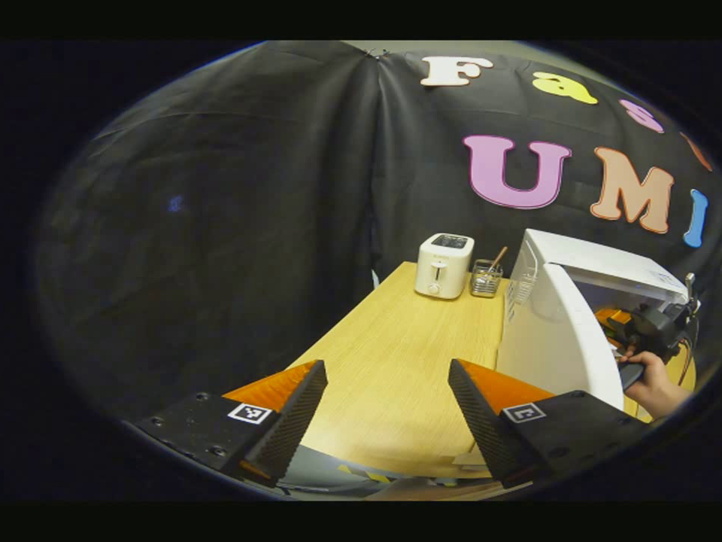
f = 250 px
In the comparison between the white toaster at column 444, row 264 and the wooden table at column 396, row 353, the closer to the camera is the wooden table.
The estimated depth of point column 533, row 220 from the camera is 55.2 cm.
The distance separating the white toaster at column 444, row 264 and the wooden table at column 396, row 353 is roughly 25.8 cm.
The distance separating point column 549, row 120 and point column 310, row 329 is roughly 98.7 cm.
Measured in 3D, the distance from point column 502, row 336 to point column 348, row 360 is 30.9 cm.
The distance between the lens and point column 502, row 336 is 40.6 cm.
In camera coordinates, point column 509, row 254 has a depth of 63.7 cm.
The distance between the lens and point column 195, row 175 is 31.5 cm.
